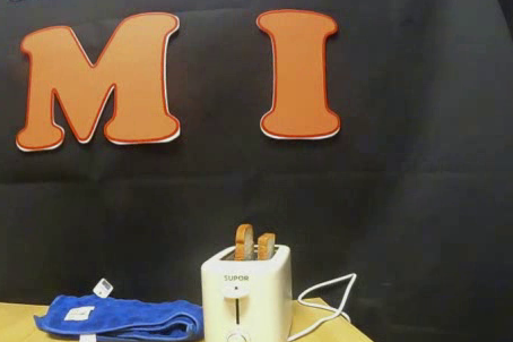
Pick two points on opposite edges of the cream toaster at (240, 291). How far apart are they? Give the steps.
Real span: about 12.6 cm
Edges: (201, 291), (290, 291)
Span in pixels = 290 - 201 = 89 px
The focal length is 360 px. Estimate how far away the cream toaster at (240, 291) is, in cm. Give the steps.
Distance = focal length * real span / span in pixels = 360 * 12.6 / 89 = 51.0 cm
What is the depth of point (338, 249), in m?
0.69
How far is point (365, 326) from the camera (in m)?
0.68
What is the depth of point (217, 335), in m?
0.50
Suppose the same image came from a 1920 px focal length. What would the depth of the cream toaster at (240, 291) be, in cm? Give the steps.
Distance = focal length * real span / span in pixels = 1920 * 12.6 / 89 = 271.8 cm
